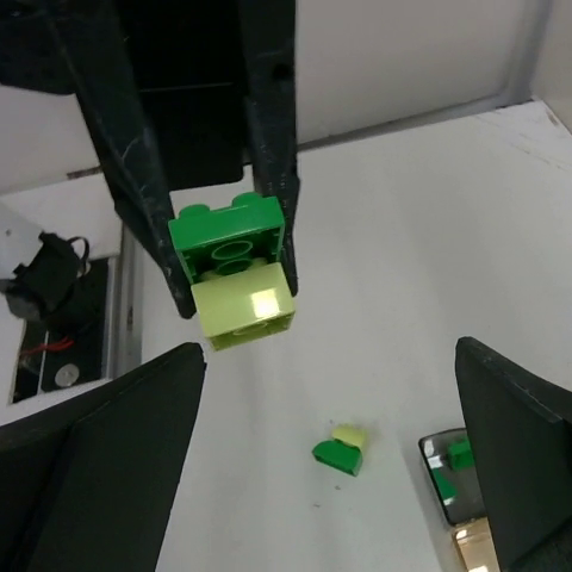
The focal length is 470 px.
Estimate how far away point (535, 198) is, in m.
0.69
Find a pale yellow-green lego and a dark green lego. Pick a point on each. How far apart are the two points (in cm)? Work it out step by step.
Pale yellow-green lego: at (243, 306), depth ≈ 16.0 cm
Dark green lego: at (219, 241), depth ≈ 13.6 cm
Gap across the image ≈ 2.0 cm
Depth gap = 16.0 - 13.6 = 2.4 cm
Distance = sqrt(gap across the image^2 + depth gap^2) = sqrt(2.0^2 + 2.4^2) = 3.1 cm
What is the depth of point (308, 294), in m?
0.63
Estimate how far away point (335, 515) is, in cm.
47.1
